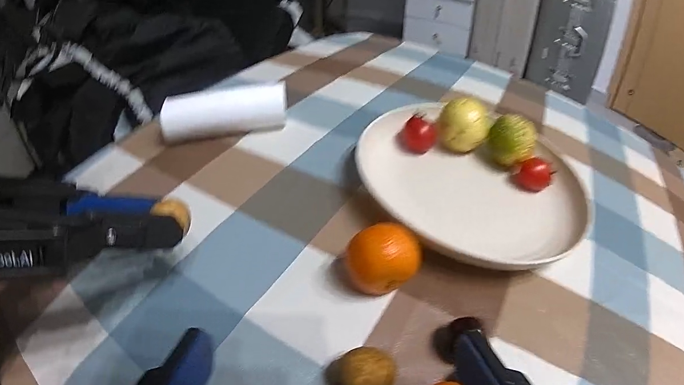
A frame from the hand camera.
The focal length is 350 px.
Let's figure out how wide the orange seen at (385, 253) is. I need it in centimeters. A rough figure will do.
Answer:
4
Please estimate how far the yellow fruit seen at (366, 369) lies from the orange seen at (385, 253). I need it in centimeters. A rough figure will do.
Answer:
6
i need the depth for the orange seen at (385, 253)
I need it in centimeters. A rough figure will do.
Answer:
18
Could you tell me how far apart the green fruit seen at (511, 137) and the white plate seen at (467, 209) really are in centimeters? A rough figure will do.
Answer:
8
